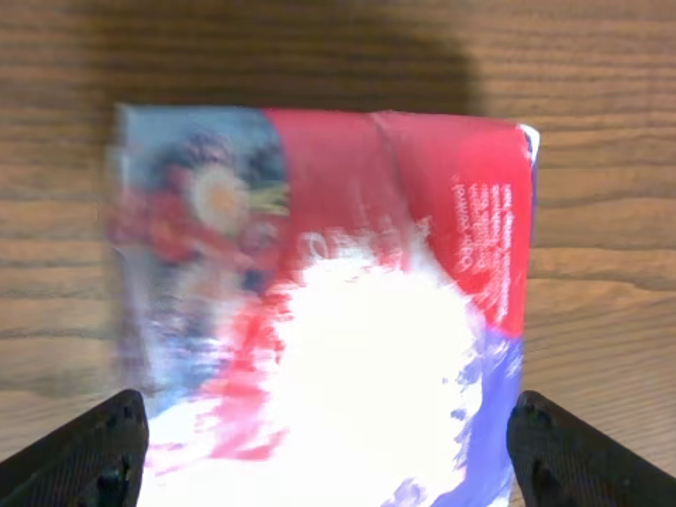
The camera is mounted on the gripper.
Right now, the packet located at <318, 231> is 0.044 m from the gripper tips.
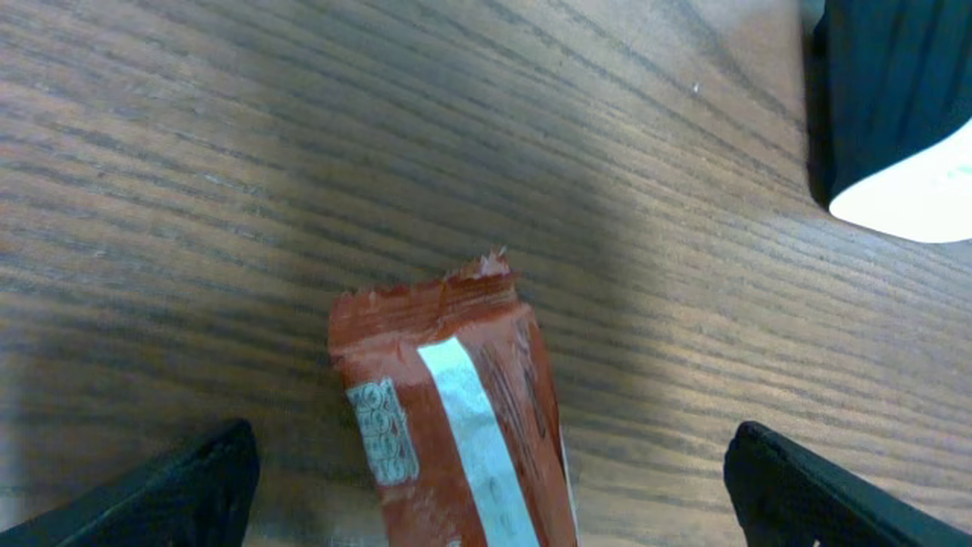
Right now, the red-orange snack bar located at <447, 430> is 0.015 m from the gripper tips.
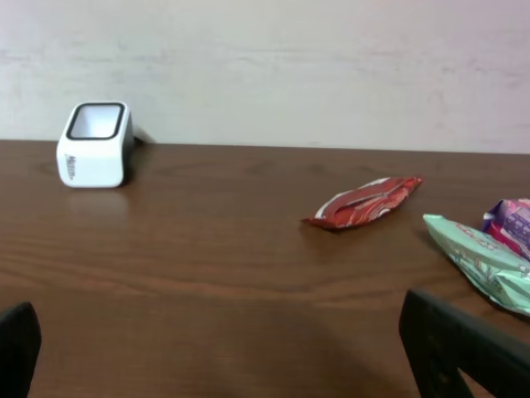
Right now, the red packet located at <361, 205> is 0.354 m from the gripper tips.
